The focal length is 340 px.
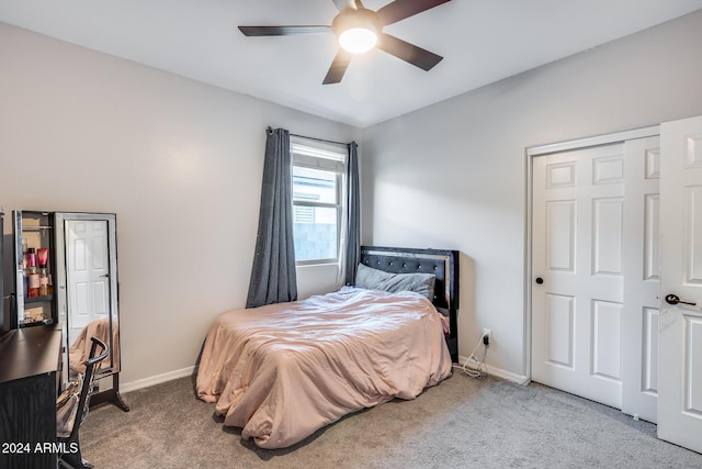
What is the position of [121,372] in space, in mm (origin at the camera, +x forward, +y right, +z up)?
(2666, -1806, -1086)

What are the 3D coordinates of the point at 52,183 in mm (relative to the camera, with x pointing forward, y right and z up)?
(2365, -2084, 352)

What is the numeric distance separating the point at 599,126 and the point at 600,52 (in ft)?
1.74

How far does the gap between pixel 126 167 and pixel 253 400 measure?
79.3 inches

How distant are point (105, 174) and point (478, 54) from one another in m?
2.96

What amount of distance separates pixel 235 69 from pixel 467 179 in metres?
2.28

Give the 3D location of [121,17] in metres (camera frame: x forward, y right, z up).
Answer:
(2.14, -1.45, 1.37)

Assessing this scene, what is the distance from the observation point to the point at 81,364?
2322mm

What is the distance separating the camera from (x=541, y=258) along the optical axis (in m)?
2.86

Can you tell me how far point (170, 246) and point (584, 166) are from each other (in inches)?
133

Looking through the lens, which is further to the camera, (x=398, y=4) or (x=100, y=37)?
(x=100, y=37)

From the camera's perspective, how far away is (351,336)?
7.93 ft

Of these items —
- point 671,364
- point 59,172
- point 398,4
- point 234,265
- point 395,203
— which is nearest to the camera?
point 398,4

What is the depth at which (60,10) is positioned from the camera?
2.08m

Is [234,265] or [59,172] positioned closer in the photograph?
[59,172]

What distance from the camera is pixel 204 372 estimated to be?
8.83 feet

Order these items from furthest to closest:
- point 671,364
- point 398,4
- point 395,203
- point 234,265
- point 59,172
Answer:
1. point 395,203
2. point 234,265
3. point 59,172
4. point 671,364
5. point 398,4

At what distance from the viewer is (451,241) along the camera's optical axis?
11.1 ft

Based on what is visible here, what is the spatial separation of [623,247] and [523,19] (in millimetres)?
1684

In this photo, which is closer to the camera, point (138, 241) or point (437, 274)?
point (138, 241)

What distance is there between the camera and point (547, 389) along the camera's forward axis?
2.77 meters

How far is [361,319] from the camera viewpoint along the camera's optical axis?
282 centimetres

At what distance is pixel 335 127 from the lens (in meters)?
4.05
